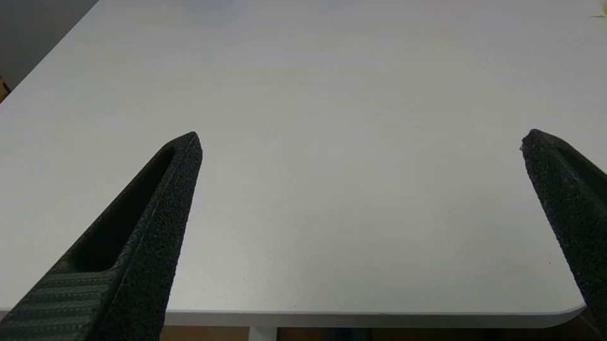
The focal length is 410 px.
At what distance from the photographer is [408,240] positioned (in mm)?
241

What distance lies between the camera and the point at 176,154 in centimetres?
10.8

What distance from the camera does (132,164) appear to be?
0.982 feet

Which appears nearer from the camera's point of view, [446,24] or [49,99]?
[49,99]

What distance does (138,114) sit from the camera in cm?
33.6

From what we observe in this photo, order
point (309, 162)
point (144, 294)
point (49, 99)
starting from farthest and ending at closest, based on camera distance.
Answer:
point (49, 99) → point (309, 162) → point (144, 294)

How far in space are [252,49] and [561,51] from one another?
11.65 inches

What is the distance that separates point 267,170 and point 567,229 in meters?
0.213

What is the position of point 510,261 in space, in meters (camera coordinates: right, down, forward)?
(0.118, 0.052, 0.227)

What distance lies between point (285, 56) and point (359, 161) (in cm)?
14.9

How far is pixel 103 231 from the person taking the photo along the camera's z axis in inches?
3.36

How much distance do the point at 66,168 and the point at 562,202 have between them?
30.9cm

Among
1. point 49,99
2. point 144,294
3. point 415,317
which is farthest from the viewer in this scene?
point 49,99

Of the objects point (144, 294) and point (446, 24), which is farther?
point (446, 24)

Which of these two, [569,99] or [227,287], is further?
[569,99]

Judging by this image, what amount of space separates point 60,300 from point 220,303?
0.527 feet

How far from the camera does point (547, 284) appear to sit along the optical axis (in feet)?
0.707

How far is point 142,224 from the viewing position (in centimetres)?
8.8

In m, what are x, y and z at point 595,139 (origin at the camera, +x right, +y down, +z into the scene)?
(0.217, -0.023, 0.286)

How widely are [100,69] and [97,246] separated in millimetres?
350

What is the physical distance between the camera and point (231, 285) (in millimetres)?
231

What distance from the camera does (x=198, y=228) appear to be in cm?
25.8

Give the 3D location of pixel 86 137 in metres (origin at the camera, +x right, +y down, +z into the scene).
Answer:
(-0.164, -0.025, 0.321)
